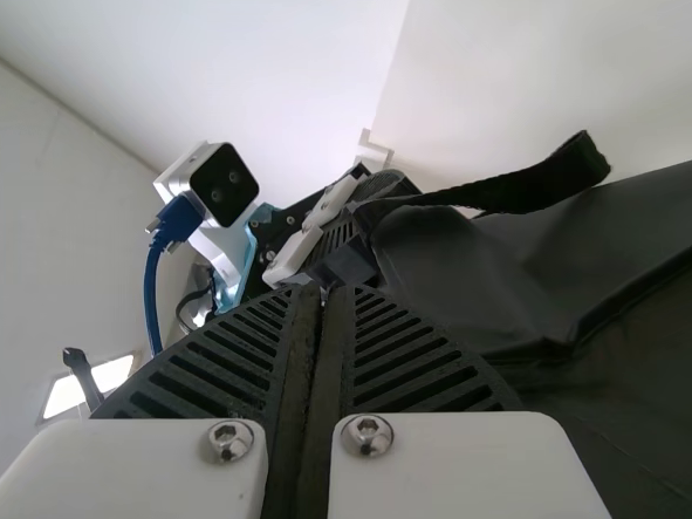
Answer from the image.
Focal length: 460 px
(1) Given pixel column 36, row 179 and pixel column 470, row 125, return the one farther from the camera.
Solution: pixel column 36, row 179
(2) Need the camera-distance difference: pixel column 108, row 171 minus pixel column 642, row 148. In m, please.
Solution: 2.02
(3) Work out how far pixel column 73, row 362 is from the camera's viewpoint. In m, please.
Solution: 1.77
